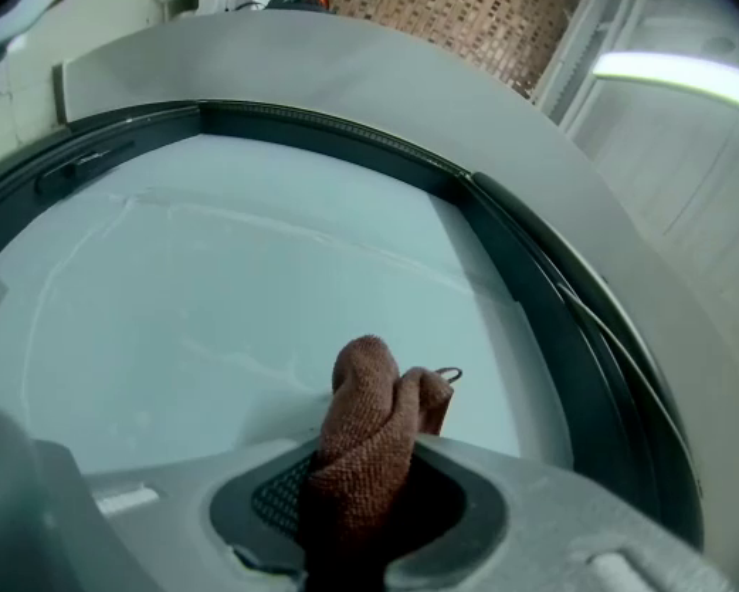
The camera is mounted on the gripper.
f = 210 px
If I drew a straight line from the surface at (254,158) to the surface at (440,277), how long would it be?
around 403 mm
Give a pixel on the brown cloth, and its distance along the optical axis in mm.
(369,425), 71 mm
